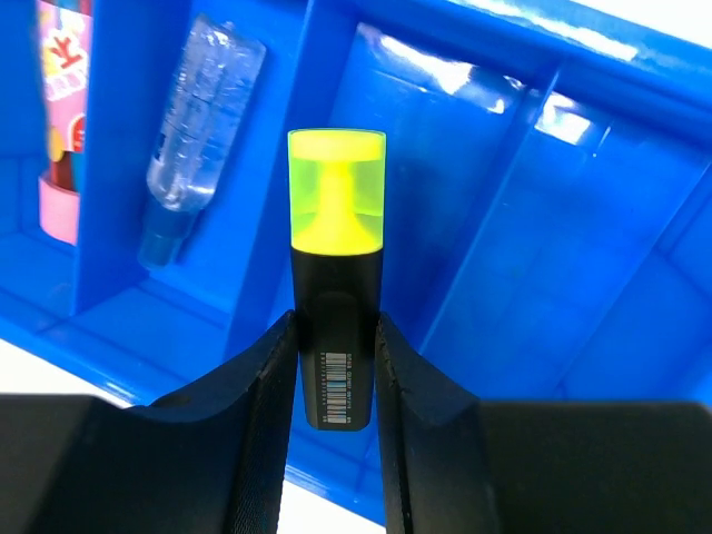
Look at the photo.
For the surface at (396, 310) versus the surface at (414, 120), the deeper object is the surface at (396, 310).
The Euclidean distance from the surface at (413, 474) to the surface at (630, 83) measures 12.3 cm.
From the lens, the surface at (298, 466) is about 19.1 cm away.
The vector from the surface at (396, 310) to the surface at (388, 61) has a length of 12.5 cm.
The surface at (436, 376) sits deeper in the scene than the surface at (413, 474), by 2.3 cm.
